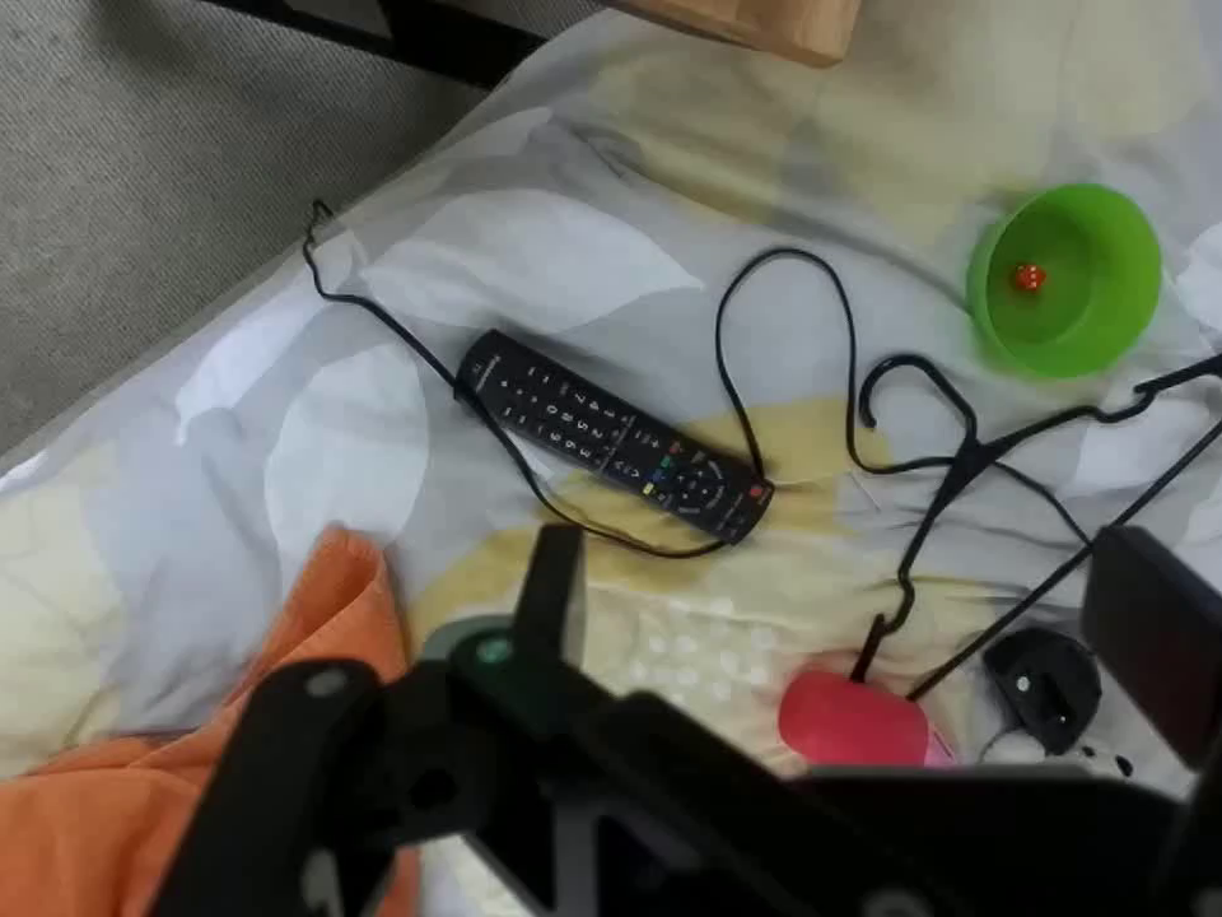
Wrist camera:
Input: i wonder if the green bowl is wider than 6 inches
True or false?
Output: False.
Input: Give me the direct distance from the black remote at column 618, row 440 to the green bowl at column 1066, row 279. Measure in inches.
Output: About 12.4 inches apart.
